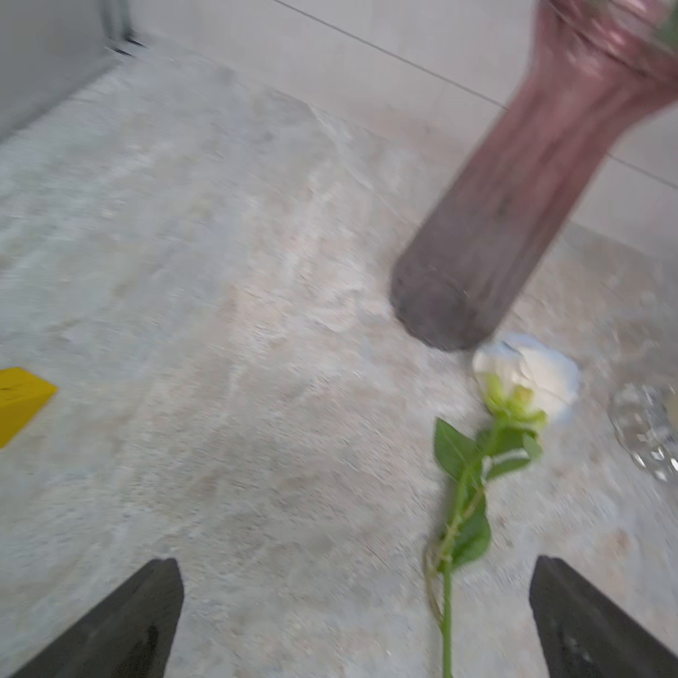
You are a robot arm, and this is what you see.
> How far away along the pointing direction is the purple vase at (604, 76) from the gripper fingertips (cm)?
about 16.7 cm
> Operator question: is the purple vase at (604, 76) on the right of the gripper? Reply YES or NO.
YES
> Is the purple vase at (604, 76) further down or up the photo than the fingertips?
up
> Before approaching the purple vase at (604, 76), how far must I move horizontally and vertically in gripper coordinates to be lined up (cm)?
12.4 cm to the right, 11.8 cm up
